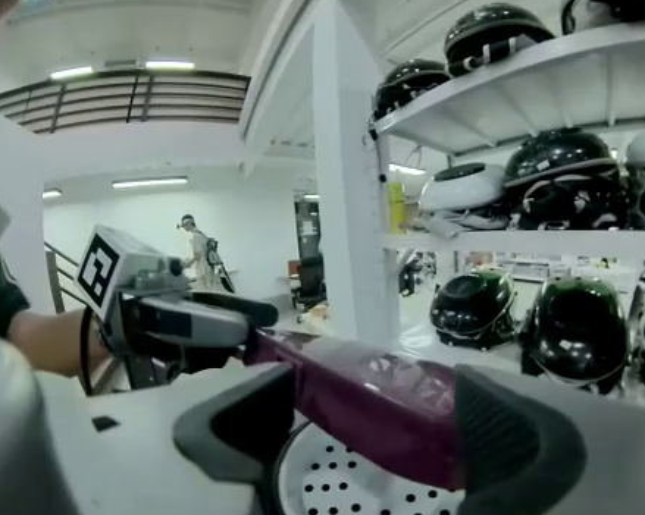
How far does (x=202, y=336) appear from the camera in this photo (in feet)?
0.533

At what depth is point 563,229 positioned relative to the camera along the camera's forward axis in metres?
0.278

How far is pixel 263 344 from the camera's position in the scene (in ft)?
0.534

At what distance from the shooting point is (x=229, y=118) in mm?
2971

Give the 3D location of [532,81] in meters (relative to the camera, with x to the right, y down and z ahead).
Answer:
(0.509, -0.467, 0.311)

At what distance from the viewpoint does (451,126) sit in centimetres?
66.4

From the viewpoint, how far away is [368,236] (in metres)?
0.817

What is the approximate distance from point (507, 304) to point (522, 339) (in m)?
0.168

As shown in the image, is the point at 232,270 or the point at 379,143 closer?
the point at 379,143

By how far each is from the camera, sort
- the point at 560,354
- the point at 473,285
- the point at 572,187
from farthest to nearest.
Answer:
the point at 473,285 → the point at 560,354 → the point at 572,187

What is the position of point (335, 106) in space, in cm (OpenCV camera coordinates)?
(2.9, -57.7, 75.3)

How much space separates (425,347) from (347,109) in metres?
0.962

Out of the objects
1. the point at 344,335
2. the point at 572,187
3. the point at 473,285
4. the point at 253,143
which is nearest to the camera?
the point at 572,187

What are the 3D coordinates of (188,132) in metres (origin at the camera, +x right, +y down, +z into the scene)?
(-1.979, -1.734, 2.820)

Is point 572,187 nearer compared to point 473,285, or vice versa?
point 572,187

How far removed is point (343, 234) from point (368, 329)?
0.390 m

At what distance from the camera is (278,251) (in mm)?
4420

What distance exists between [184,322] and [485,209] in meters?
0.655

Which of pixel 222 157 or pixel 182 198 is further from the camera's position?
pixel 182 198

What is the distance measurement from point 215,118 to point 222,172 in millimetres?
1136

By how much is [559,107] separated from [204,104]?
392.8 centimetres

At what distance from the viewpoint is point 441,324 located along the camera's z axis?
709 mm

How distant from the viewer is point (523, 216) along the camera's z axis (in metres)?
0.351
